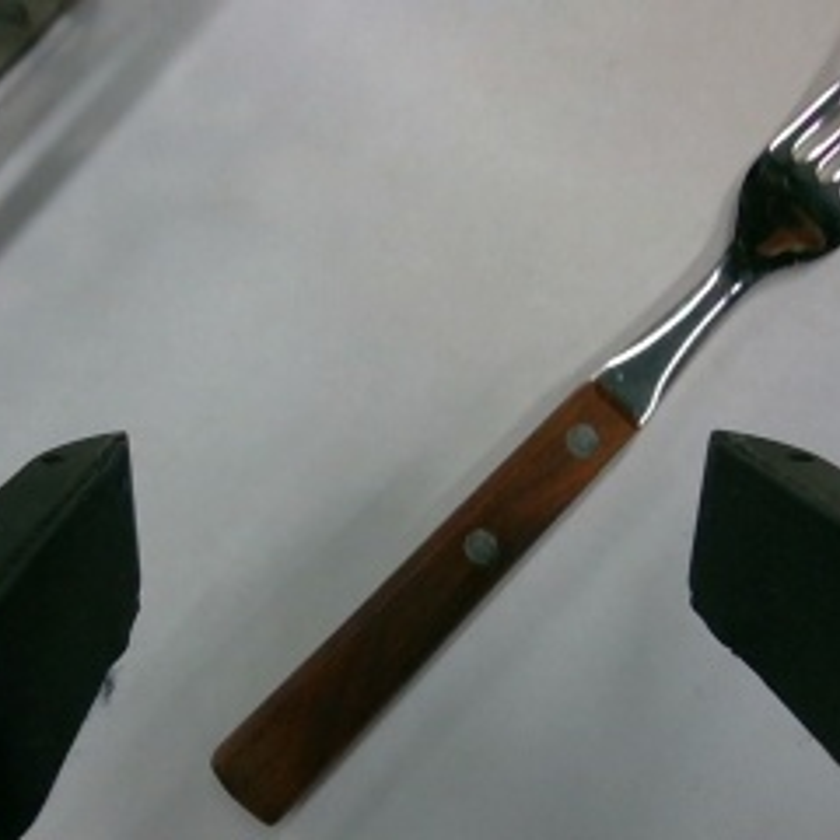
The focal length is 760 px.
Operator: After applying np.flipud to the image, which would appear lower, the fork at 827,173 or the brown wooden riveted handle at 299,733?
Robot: the fork
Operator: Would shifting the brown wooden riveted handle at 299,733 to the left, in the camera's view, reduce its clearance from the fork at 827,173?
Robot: no
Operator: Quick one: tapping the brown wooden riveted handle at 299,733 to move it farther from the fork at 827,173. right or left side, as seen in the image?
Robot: right
